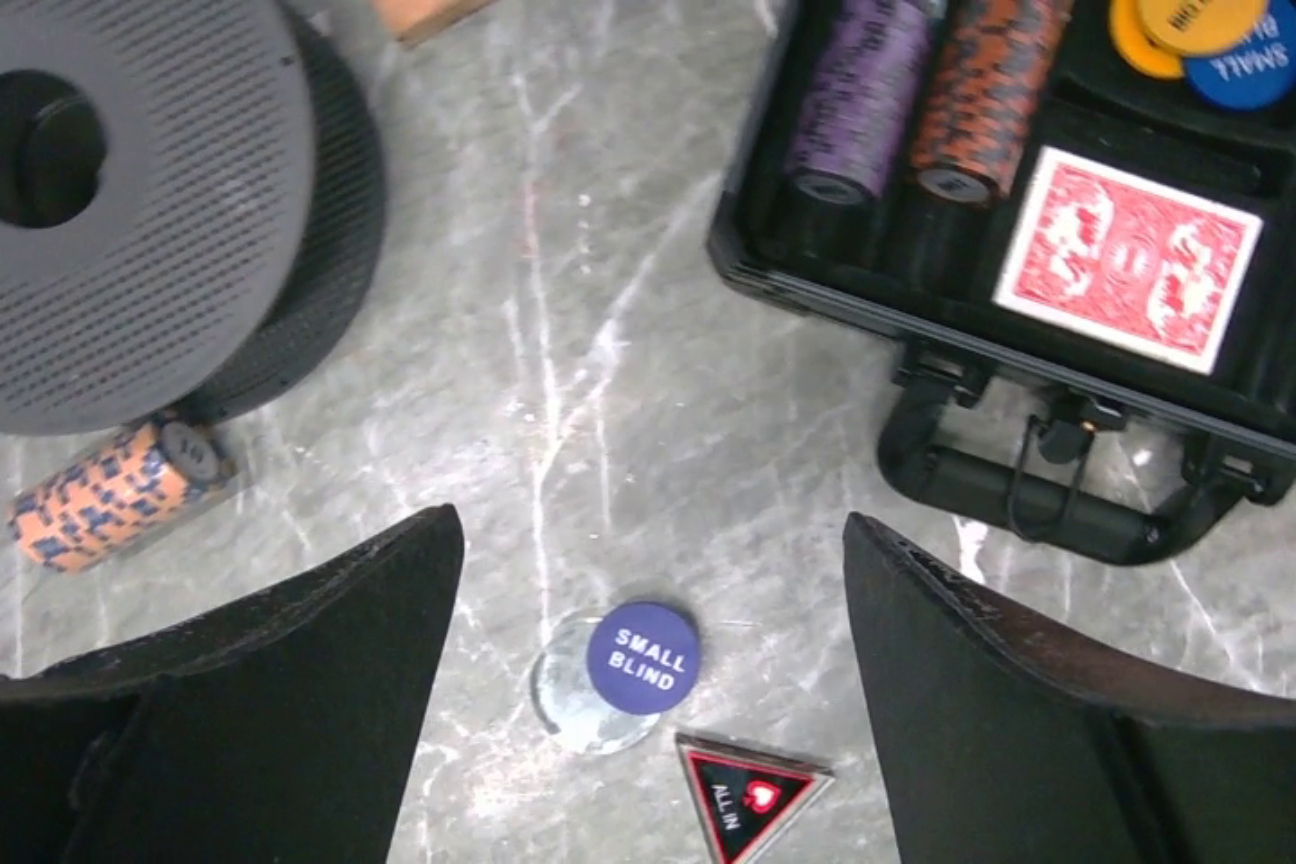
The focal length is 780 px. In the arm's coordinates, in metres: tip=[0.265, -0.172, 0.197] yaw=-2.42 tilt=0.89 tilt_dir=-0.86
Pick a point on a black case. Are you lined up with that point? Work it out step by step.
Black case: at (821, 297)
Going straight down, the gripper lands at: (662, 479)
Offset right in the image ≈ 0.057 m
Offset up in the image ≈ 0.069 m
Image right, in the arm's axes = (cos(yaw), sin(yaw)) = (cos(-2.42), sin(-2.42)) = (-0.751, -0.661)
Image up, in the arm's axes = (-sin(yaw), cos(yaw)) = (0.661, -0.751)
Move = offset right · image right + offset up · image up = 0.057 · (-0.751, -0.661) + 0.069 · (0.661, -0.751) = (0.003, -0.089) m
New position = tip + move = (0.265, -0.172) + (0.003, -0.089) = (0.268, -0.261) m
Length of the move = √(0.003² + (-0.089)²) = 0.089 m
Lined up (within 0.02 m)? 0.089 ≥ 0.02, so no
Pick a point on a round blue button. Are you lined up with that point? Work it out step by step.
Round blue button: at (643, 656)
Going straight down, the gripper lands at: (662, 479)
Offset right in the image ≈ -0.007 m
Offset up in the image ≈ -0.073 m
Image right, in the arm's axes = (cos(yaw), sin(yaw)) = (cos(-2.42), sin(-2.42)) = (-0.751, -0.661)
Image up, in the arm's axes = (-sin(yaw), cos(yaw)) = (0.661, -0.751)
Move = offset right · image right + offset up · image up = -0.007 · (-0.751, -0.661) + (-0.073) · (0.661, -0.751) = (-0.043, 0.059) m
New position = tip + move = (0.265, -0.172) + (-0.043, 0.059) = (0.222, -0.113) m
Length of the move = √((-0.043)² + 0.059²) = 0.073 m
Lined up (within 0.02 m)? 0.073 ≥ 0.02, so no
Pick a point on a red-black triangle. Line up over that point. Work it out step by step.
Red-black triangle: at (751, 794)
Going straight down, the gripper lands at: (662, 479)
Offset right in the image ≈ 0.041 m
Offset up in the image ≈ -0.136 m
Image right, in the arm's axes = (cos(yaw), sin(yaw)) = (cos(-2.42), sin(-2.42)) = (-0.751, -0.661)
Image up, in the arm's axes = (-sin(yaw), cos(yaw)) = (0.661, -0.751)
Move = offset right · image right + offset up · image up = 0.041 · (-0.751, -0.661) + (-0.136) · (0.661, -0.751) = (-0.121, 0.075) m
New position = tip + move = (0.265, -0.172) + (-0.121, 0.075) = (0.144, -0.097) m
Length of the move = √((-0.121)² + 0.075²) = 0.142 m
Lined up before the move (within 0.02 m)? 0.142 ≥ 0.02, so no
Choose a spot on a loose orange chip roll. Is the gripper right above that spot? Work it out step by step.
Loose orange chip roll: at (110, 495)
Going straight down, the gripper lands at: (662, 479)
Offset right in the image ≈ -0.213 m
Offset up in the image ≈ -0.008 m
Image right, in the arm's axes = (cos(yaw), sin(yaw)) = (cos(-2.42), sin(-2.42)) = (-0.751, -0.661)
Image up, in the arm's axes = (-sin(yaw), cos(yaw)) = (0.661, -0.751)
Move = offset right · image right + offset up · image up = -0.213 · (-0.751, -0.661) + (-0.008) · (0.661, -0.751) = (0.155, 0.147) m
New position = tip + move = (0.265, -0.172) + (0.155, 0.147) = (0.420, -0.025) m
Length of the move = √(0.155² + 0.147²) = 0.214 m
Lined up (within 0.02 m)? 0.214 ≥ 0.02, so no
